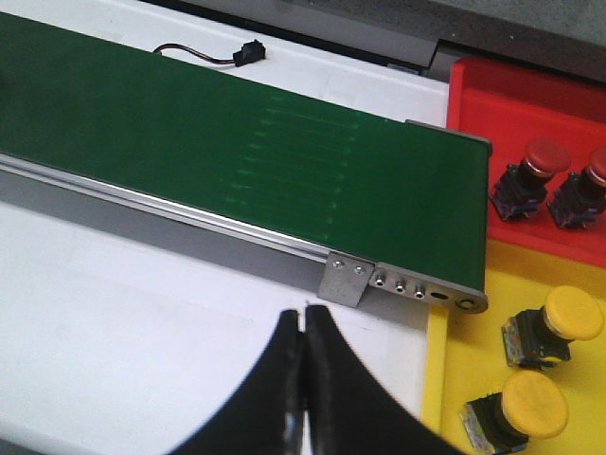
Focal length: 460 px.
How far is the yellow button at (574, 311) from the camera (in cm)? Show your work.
True size ≈ 3.6 cm
Endpoints: (574, 287), (574, 339)
Apparent size = 339 − 287 = 52 px
Distance = focal length × true size / apparent size = 460 × 3.6 / 52 = 31.8 cm
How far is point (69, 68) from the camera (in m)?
0.41
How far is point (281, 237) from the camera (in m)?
0.34
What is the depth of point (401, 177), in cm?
37.6
